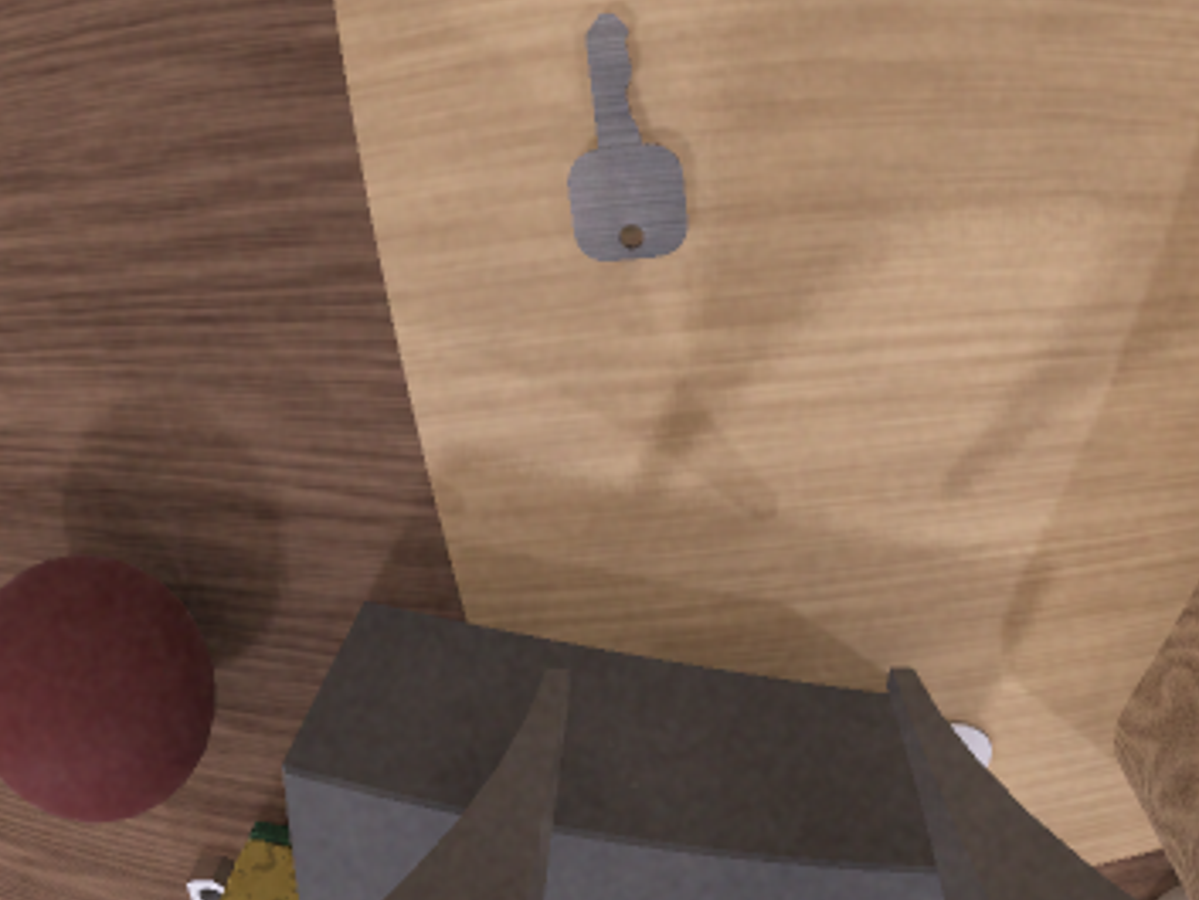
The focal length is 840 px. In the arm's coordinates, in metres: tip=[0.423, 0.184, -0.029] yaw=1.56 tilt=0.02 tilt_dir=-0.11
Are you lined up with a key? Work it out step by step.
Key: at (623, 164)
Where the gripper would land: (721, 582)
Offset right in the image ≈ -0.017 m
Offset up in the image ≈ 0.078 m
Image right, in the arm's axes = (cos(yaw), sin(yaw)) = (cos(1.56), sin(1.56)) = (0.011, 1.000)
Image up, in the arm's axes = (-sin(yaw), cos(yaw)) = (-1.000, 0.011)
Move = offset right · image right + offset up · image up = -0.017 · (0.011, 1.000) + 0.078 · (-1.000, 0.011) = (-0.078, -0.016) m
New position = tip + move = (0.423, 0.184) + (-0.078, -0.016) = (0.345, 0.168) m
Length of the move = √((-0.078)² + (-0.016)²) = 0.080 m
Lined up (within 0.02 m)? 0.080 ≥ 0.02, so no
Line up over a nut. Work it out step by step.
Nut: at (208, 877)
Where the gripper would land: (721, 582)
Offset right in the image ≈ -0.140 m
Offset up in the image ≈ -0.104 m
Image right, in the arm's axes = (cos(yaw), sin(yaw)) = (cos(1.56), sin(1.56)) = (0.011, 1.000)
Image up, in the arm's axes = (-sin(yaw), cos(yaw)) = (-1.000, 0.011)
Move = offset right · image right + offset up · image up = -0.140 · (0.011, 1.000) + (-0.104) · (-1.000, 0.011) = (0.102, -0.141) m
New position = tip + move = (0.423, 0.184) + (0.102, -0.141) = (0.525, 0.043) m
Length of the move = √(0.102² + (-0.141)²) = 0.174 m
Lined up before moving (within 0.02 m)? 0.174 ≥ 0.02, so no
